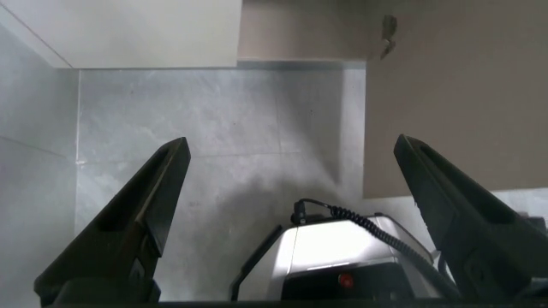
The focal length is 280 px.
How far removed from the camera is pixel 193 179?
793mm

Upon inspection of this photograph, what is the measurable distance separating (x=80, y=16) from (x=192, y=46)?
21.2 centimetres

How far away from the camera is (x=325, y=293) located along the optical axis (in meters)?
0.557

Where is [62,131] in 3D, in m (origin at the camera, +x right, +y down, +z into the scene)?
(-0.514, -0.066, 0.680)

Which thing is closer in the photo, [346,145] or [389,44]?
[389,44]

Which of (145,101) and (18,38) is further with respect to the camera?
(145,101)

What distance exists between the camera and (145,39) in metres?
0.592

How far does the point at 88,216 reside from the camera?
0.733 m

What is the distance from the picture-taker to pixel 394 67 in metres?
0.709

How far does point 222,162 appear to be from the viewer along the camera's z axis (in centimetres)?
81.5

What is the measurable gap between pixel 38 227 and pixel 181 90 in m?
0.471

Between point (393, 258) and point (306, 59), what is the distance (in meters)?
0.553

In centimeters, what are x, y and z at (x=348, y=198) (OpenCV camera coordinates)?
(23.0, 12.6, 86.7)

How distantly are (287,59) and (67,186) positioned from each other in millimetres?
656

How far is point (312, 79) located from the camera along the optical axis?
35.27 inches

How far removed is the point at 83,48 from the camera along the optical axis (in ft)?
1.981

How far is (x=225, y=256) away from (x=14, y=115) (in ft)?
1.864

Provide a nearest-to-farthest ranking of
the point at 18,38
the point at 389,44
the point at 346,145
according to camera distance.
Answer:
the point at 18,38 < the point at 389,44 < the point at 346,145

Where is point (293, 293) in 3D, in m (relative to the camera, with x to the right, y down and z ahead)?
(0.039, 0.264, 0.548)

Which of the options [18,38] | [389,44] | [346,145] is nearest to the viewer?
[18,38]

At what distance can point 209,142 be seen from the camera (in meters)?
0.815

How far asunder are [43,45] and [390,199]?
969 millimetres

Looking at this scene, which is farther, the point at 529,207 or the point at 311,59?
the point at 529,207
